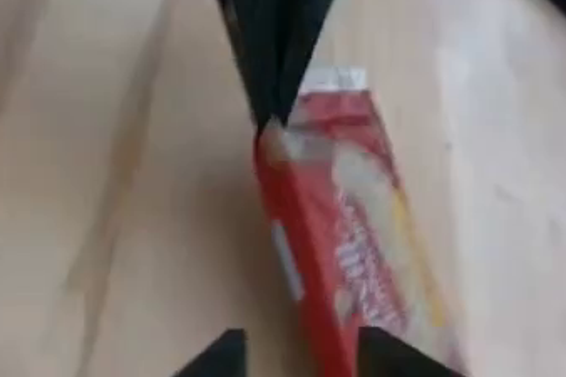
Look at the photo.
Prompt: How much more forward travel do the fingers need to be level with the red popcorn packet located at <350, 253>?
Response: about 0.086 meters

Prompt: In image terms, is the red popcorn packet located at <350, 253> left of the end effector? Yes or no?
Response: no

